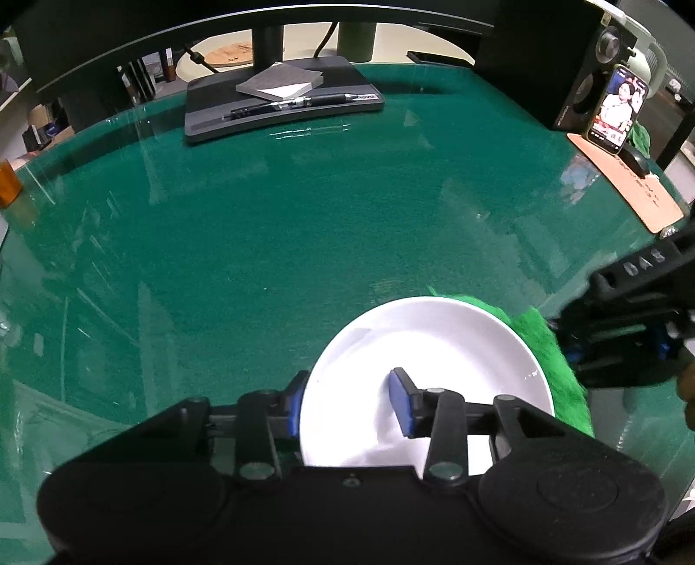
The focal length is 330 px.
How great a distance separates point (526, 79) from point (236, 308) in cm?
50.9

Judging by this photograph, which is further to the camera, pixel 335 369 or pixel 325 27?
pixel 325 27

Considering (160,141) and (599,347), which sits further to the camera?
(160,141)

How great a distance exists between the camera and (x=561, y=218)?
26.3 cm

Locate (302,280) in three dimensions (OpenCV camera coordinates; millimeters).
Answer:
(-32, -13, 203)

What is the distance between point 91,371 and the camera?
157 millimetres

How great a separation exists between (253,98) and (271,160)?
108mm

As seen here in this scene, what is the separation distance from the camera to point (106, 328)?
0.173m

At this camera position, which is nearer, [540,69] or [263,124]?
[263,124]

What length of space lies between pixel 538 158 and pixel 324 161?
10.12 inches

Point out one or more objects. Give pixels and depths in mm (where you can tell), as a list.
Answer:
- phone (617,109)
- bright green fuzzy cloth (547,348)
- cork mat (630,183)
- orange bottle (9,183)
- white bowl (435,357): 146 mm
- green glass table (304,209)

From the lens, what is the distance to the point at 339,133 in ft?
0.946

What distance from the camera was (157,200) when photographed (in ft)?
0.755

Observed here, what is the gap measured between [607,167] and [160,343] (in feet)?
1.873

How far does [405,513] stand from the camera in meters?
0.049

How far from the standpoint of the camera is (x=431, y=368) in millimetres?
145

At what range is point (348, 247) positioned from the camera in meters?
0.219

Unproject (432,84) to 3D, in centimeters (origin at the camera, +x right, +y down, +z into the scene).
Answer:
(11.6, -31.5, 38.3)
